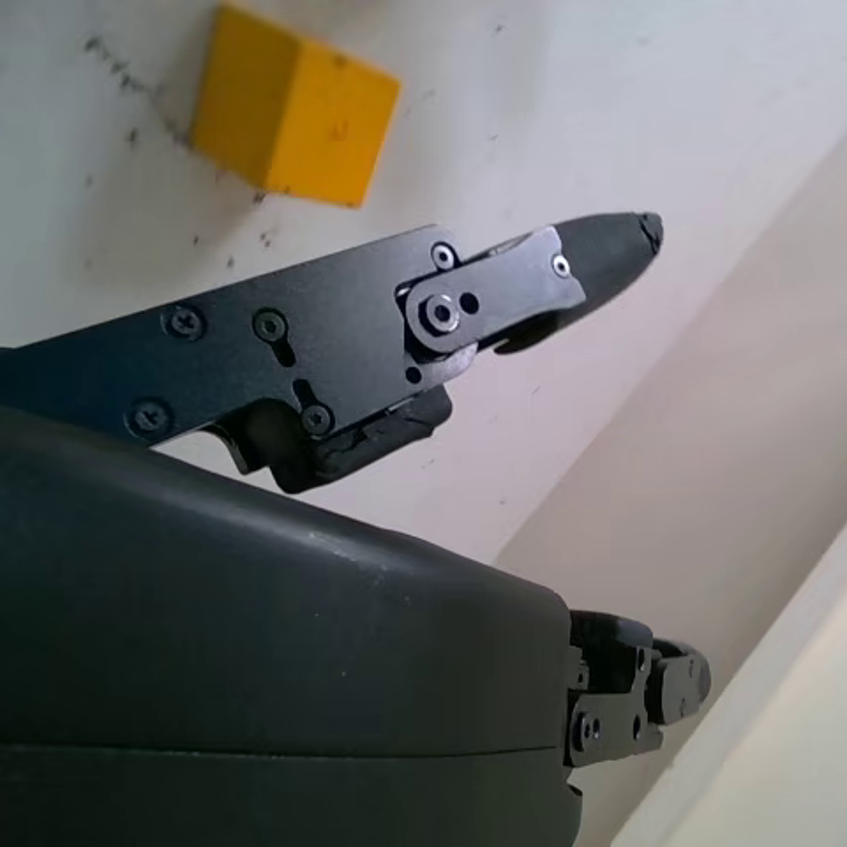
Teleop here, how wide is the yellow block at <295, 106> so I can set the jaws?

6.4 cm

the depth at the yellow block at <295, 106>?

22.0 cm

